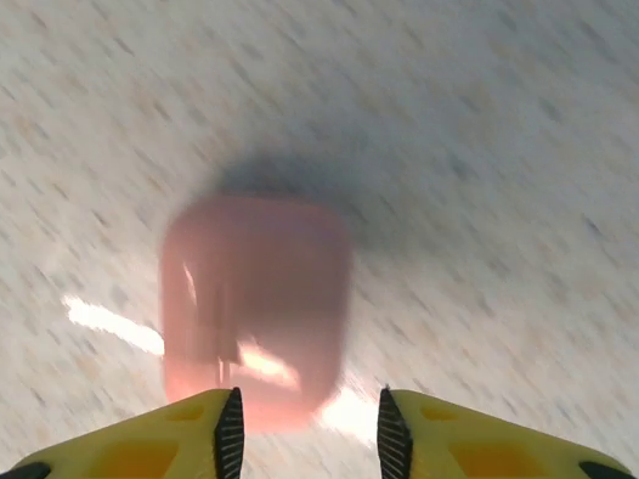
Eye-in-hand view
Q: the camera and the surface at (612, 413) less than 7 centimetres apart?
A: nope
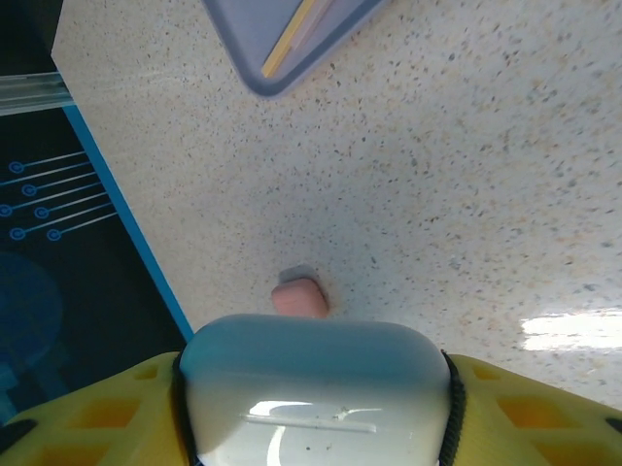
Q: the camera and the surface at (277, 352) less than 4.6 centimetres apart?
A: nope
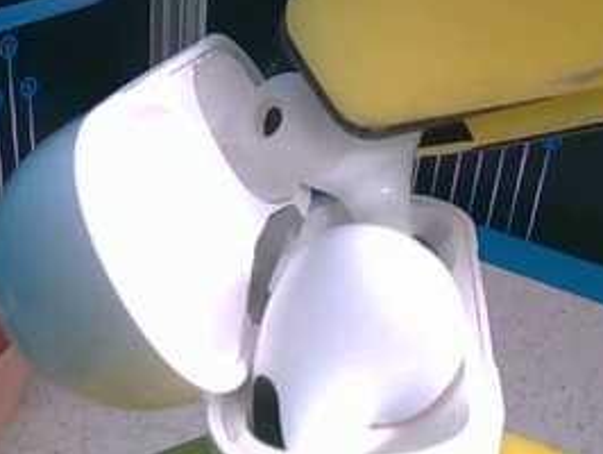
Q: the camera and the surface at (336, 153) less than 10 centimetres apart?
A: yep
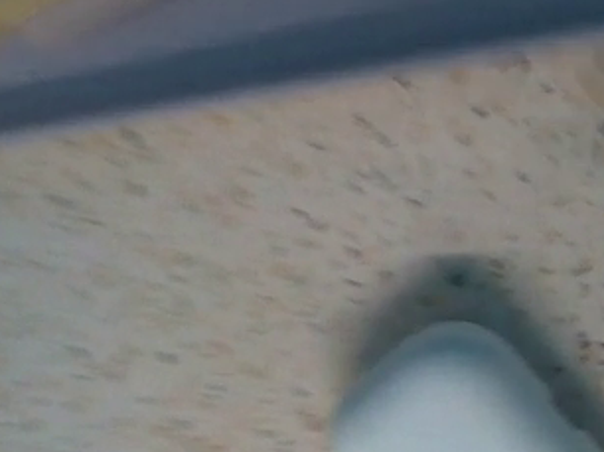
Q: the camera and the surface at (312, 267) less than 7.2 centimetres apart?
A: nope
